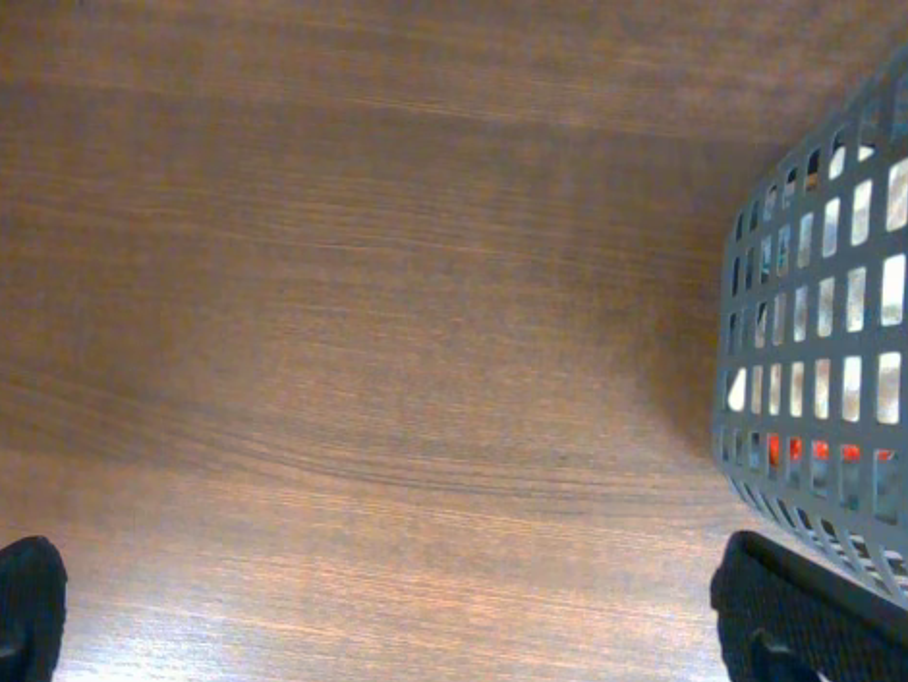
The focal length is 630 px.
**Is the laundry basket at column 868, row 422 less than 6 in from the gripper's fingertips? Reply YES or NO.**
NO

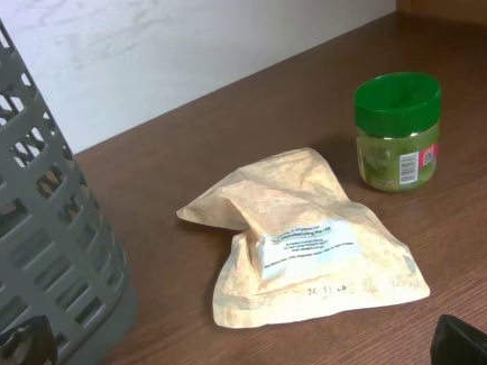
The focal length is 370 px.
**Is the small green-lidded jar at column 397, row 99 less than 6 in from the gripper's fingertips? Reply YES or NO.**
NO

